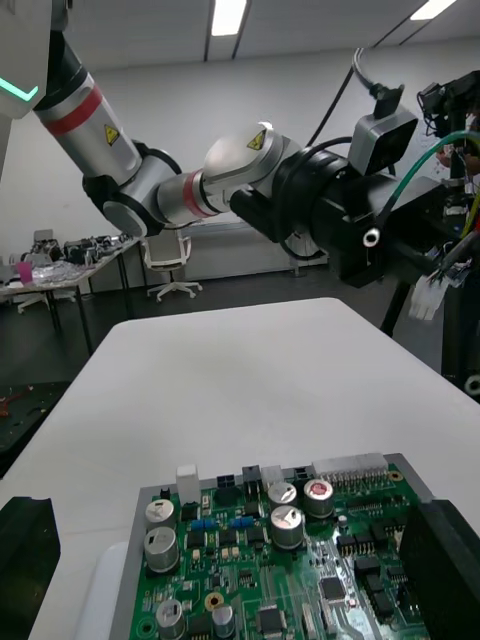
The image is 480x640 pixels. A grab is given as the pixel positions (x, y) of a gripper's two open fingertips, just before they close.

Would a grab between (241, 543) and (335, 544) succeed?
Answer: Yes

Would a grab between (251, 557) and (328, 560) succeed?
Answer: No

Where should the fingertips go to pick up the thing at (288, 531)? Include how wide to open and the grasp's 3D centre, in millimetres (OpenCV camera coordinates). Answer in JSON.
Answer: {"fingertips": [[277, 479], [314, 570]], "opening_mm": 71, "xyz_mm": [35, 119, 236]}

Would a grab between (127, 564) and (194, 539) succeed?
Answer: Yes

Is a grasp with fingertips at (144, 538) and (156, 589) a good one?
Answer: No

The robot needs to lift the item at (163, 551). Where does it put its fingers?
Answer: [[105, 576], [217, 538]]

